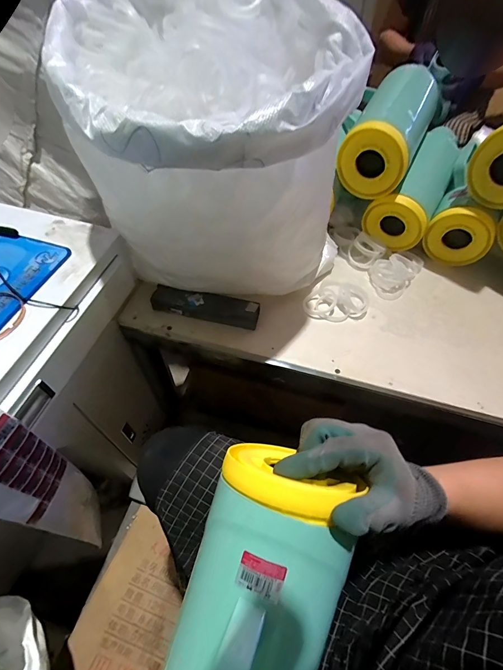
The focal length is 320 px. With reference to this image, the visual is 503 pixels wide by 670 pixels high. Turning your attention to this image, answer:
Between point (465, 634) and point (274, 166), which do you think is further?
point (274, 166)

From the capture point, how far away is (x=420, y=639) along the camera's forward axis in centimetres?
22.2

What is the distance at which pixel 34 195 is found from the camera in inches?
31.88

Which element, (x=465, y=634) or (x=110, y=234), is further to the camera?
(x=110, y=234)

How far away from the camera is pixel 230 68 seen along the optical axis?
1.262ft

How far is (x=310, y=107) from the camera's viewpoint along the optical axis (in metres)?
0.367

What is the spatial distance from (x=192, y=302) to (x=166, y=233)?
16.1 cm

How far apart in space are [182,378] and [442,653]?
104.9cm

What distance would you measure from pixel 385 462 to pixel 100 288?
48.8 cm

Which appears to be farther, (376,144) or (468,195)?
(468,195)

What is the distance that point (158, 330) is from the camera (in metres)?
0.601

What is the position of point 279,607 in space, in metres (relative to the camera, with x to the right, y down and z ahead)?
(0.020, 0.197, 0.201)

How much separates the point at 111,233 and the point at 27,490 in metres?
0.419

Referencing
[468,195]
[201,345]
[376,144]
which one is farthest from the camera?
[468,195]

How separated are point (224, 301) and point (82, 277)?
0.756 ft

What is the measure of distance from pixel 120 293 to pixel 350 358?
428 millimetres

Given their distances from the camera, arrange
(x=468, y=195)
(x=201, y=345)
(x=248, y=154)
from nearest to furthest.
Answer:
(x=248, y=154)
(x=201, y=345)
(x=468, y=195)

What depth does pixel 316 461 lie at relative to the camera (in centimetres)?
24.0

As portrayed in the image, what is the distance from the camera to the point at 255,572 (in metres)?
0.211

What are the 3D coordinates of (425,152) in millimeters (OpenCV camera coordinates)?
(401, -404, 790)

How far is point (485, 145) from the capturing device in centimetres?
73.5

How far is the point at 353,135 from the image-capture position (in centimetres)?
66.2

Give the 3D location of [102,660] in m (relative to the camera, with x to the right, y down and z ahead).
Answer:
(-0.311, 0.683, 0.577)
